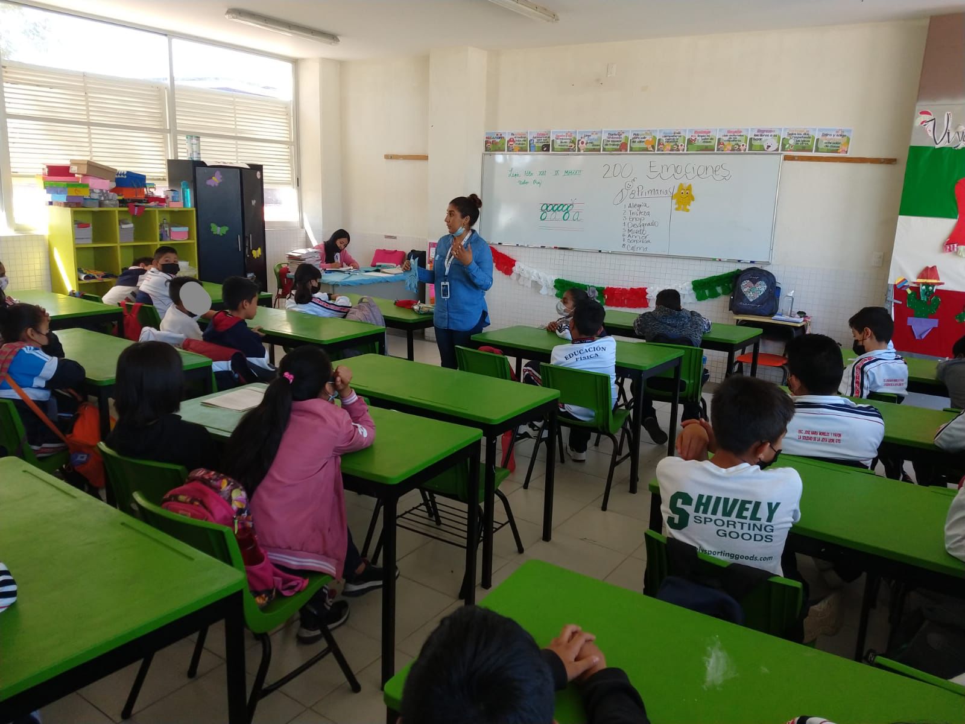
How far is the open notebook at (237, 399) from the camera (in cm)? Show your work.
Edges: (202, 404), (266, 388)
True span ≈ 24.7 cm
Span in the image = √((266 − 202)² + (404 − 388)²) = 66 px
Focal length ≈ 700 px
Distance from the camera = focal length × true span ÷ span in the image = 700 × 24.7 ÷ 66 = 262.0 cm
